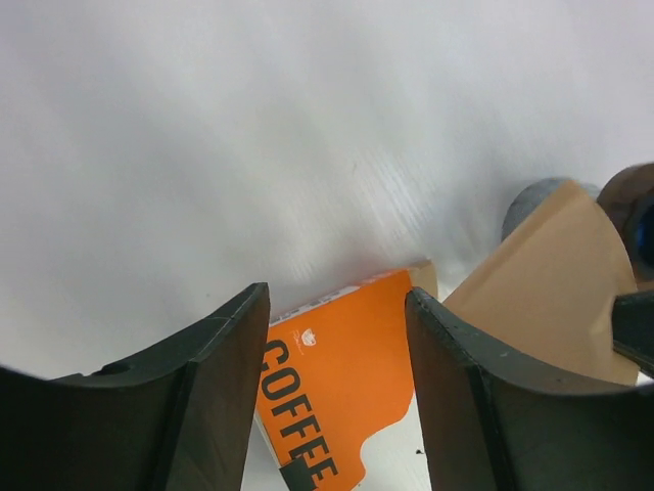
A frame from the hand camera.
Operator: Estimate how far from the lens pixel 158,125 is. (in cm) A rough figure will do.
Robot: I'd say 28cm.
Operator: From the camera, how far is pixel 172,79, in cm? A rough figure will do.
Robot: About 28cm from the camera.
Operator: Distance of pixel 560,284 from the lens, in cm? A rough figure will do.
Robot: Close to 18cm.
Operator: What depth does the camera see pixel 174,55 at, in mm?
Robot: Its depth is about 282mm.
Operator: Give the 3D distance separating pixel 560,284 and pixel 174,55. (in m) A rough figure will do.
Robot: About 0.28m apart.
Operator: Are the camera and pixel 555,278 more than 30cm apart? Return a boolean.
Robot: False
